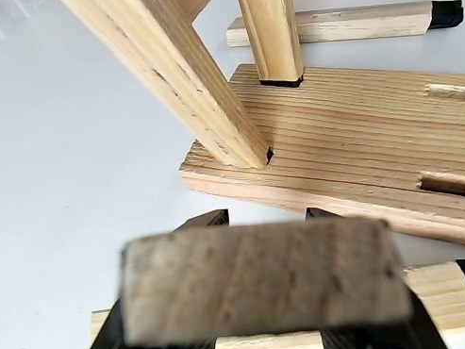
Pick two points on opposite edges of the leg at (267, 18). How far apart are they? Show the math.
Real size ≈ 3.7 cm
Edge pixels: (245, 23), (294, 14)
Apparent size = √((294 − 245)² + (23 − 14)²) = 50 px
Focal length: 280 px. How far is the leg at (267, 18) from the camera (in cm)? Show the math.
Depth = focal length × real size / apparent size = 280 × 3.7 / 50 = 20.7 cm
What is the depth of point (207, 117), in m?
0.164
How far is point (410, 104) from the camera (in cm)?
21.6
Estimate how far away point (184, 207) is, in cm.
23.1
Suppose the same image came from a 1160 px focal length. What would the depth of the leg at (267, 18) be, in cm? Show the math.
Depth = focal length × real size / apparent size = 1160 × 3.7 / 50 = 85.8 cm
